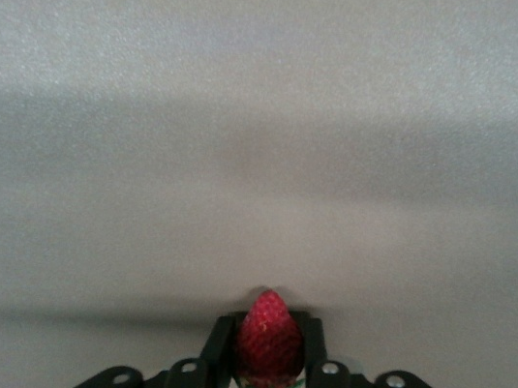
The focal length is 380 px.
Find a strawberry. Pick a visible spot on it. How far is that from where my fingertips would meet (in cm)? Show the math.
Where the fingertips would meet: pixel (269, 354), depth ≈ 16.4 cm
Strawberry: pixel (268, 343), depth ≈ 13.9 cm
Forward = object depth - fingertip depth = 13.9 - 16.4 = -2.5 cm
Right of the fingertips ≈ 0.1 cm
Down from the fingertips ≈ -1.3 cm
Total distance = sqrt(forward^2 + right^2 + down^2) = sqrt((-2.5)^2 + 0.1^2 + (-1.3)^2) = 2.8 cm
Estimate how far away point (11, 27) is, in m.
0.125
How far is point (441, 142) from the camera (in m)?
0.138
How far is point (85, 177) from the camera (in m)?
0.138
